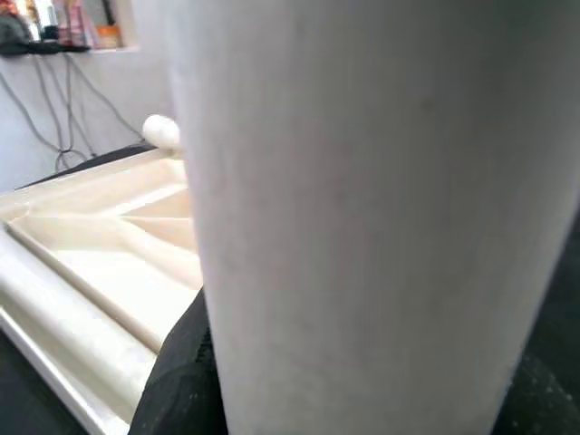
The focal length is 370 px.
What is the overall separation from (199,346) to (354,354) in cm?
2.9

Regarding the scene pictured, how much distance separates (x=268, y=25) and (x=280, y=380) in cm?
5.4

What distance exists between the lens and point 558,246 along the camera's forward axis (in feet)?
0.186

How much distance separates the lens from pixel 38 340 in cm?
19.0

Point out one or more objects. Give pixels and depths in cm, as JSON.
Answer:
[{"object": "leg", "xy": [362, 207], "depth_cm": 4.8}]

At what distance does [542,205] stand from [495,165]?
1.0 centimetres

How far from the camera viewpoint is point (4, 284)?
21.3 centimetres

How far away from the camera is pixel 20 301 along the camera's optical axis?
20.4 centimetres

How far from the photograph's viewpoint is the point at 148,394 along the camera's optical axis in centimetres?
6.4

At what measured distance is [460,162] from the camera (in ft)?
0.147

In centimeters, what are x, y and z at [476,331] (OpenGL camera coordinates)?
(2.8, -1.7, -5.5)

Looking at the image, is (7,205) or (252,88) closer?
(252,88)

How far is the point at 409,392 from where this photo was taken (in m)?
0.060

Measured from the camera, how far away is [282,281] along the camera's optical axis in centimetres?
5.5

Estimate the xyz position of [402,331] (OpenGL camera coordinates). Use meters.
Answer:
(0.017, -0.017, -0.055)

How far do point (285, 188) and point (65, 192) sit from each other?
353 millimetres

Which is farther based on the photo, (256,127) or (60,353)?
(60,353)

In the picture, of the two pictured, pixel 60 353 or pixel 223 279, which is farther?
pixel 60 353
